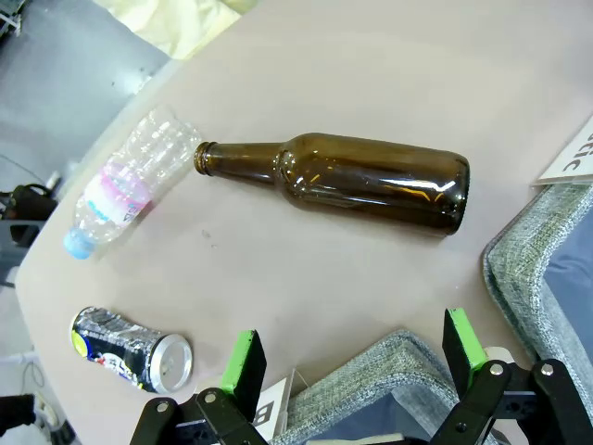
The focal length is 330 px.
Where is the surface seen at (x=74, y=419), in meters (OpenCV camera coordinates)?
(-0.273, 0.214, 0.291)

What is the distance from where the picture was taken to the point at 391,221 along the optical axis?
0.662 feet

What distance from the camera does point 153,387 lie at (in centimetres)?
22.3

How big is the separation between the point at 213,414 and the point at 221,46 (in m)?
0.326

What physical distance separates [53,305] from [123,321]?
0.139 metres

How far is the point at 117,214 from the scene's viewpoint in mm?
262

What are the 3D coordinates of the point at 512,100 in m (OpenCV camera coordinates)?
(0.180, -0.119, 0.231)

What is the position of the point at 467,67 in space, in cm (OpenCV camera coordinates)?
(14.3, -15.1, 24.1)

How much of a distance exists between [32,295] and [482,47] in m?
0.566

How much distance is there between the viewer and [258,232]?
10.37 inches

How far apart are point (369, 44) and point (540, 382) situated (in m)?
0.285

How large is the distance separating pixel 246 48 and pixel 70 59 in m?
1.501

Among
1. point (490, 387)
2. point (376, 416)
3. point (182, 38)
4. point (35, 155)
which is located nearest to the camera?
point (490, 387)

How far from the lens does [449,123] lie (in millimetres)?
241

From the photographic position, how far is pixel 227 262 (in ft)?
0.874

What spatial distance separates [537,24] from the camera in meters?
0.229

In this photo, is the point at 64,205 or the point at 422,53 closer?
the point at 422,53

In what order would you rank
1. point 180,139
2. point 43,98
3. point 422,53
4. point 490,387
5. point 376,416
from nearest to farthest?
point 490,387 → point 376,416 → point 422,53 → point 180,139 → point 43,98

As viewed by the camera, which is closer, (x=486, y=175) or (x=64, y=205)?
(x=486, y=175)

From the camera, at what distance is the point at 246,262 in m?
0.263

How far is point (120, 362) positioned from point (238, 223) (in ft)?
0.499

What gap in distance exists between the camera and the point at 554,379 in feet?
0.241
